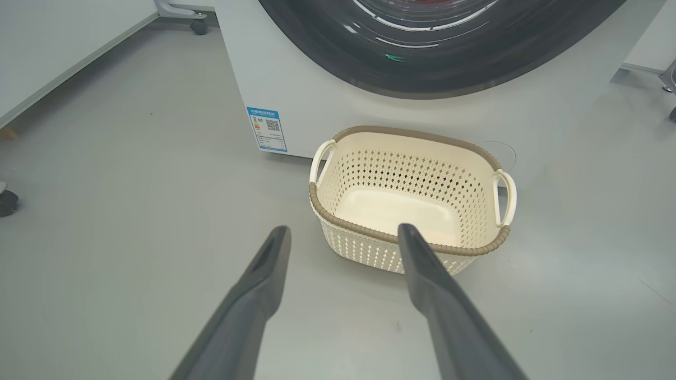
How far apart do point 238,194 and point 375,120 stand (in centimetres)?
31.3

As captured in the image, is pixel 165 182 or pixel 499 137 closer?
pixel 499 137

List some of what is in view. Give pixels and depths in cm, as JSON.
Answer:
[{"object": "large round door", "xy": [458, 72], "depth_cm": 36.1}, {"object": "cream perforated plastic basket", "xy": [407, 134], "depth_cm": 48.5}, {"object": "small blue label", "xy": [267, 128], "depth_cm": 56.3}, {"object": "big white front-loading washing machine", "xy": [318, 83], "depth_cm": 46.2}]

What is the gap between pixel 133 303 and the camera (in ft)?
1.398

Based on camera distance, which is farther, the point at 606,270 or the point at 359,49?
the point at 606,270

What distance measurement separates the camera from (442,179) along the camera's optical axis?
52.2cm

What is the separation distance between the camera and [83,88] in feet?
2.665

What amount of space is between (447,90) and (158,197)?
571 millimetres

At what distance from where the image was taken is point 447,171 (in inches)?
20.00

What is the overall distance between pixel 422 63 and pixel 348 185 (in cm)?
25.5

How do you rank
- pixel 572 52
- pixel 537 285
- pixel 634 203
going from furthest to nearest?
pixel 634 203, pixel 537 285, pixel 572 52

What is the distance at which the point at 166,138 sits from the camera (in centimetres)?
67.9

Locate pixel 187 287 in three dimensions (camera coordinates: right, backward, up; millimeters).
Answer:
(-248, -445, -161)

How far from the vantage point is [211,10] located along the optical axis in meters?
1.023

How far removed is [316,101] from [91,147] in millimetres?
586

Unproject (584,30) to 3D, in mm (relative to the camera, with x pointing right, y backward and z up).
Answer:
(272, -292, 177)

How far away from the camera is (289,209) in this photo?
1.809ft

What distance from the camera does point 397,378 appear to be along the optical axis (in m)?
0.367
